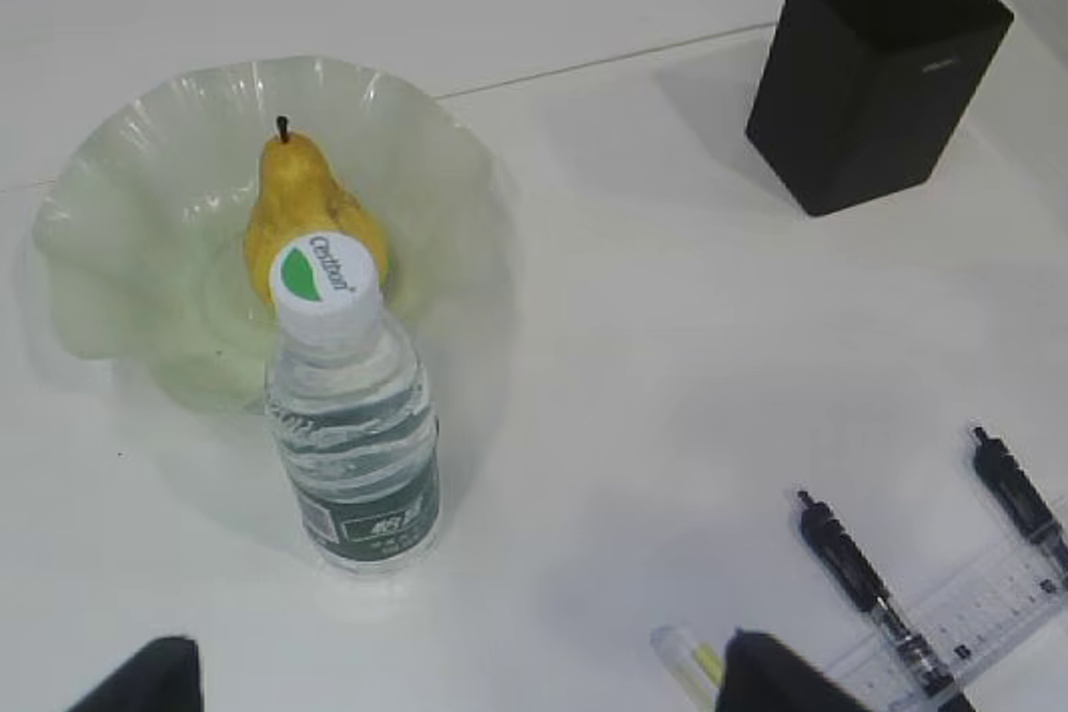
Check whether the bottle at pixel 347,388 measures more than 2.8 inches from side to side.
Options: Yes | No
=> No
